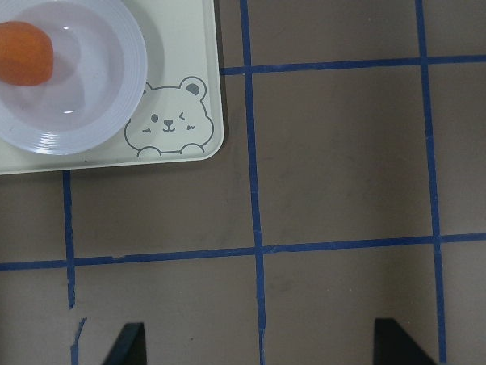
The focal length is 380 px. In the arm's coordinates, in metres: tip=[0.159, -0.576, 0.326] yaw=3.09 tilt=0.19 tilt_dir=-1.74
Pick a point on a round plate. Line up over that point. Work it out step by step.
Round plate: pixel (63, 116)
Where the gripper would land: (234, 257)
Gap right in the image ≈ -0.218 m
Gap up in the image ≈ 0.186 m
Image right, in the arm's axes = (cos(yaw), sin(yaw)) = (cos(3.09), sin(3.09)) = (-0.999, 0.052)
Image up, in the arm's axes = (-sin(yaw), cos(yaw)) = (-0.052, -0.999)
Move = gap right × image right + gap up × image up = -0.218 × (-0.999, 0.052) + 0.186 × (-0.052, -0.999) = (0.208, -0.197) m
Target = tip + move = (0.159, -0.576) + (0.208, -0.197) = (0.367, -0.773) m
Distance to move = √(0.208² + (-0.197)²) = 0.286 m
Lined up before the move (within 0.02 m)? 0.286 ≥ 0.02, so no
